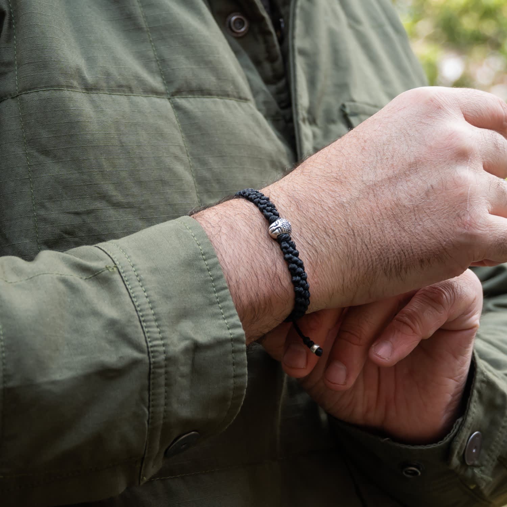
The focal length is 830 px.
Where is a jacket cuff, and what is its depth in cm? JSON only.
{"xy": [182, 334], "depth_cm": 38.0}
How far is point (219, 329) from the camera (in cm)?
38.7
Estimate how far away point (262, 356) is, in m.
0.502
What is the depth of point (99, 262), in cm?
38.4
